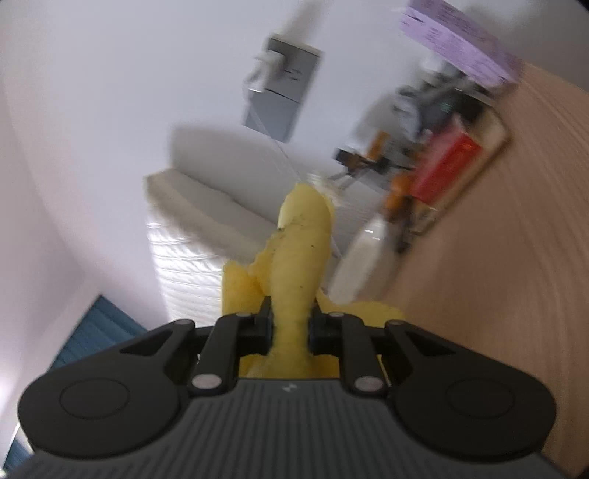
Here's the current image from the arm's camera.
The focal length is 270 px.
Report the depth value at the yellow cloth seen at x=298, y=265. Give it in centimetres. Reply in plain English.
The estimated depth of the yellow cloth seen at x=298, y=265 from the camera is 11.8 centimetres.
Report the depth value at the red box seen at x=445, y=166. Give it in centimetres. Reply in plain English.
The estimated depth of the red box seen at x=445, y=166 from the camera is 20.8 centimetres.
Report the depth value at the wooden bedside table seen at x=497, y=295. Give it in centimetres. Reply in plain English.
The estimated depth of the wooden bedside table seen at x=497, y=295 from the camera is 11.5 centimetres.
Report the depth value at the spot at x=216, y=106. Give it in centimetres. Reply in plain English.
The estimated depth of the spot at x=216, y=106 from the camera is 46.3 centimetres.
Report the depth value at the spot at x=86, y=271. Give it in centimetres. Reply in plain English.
The estimated depth of the spot at x=86, y=271 from the camera is 217.7 centimetres.
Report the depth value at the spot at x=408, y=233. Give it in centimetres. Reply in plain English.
The estimated depth of the spot at x=408, y=233 from the camera is 26.8 centimetres.
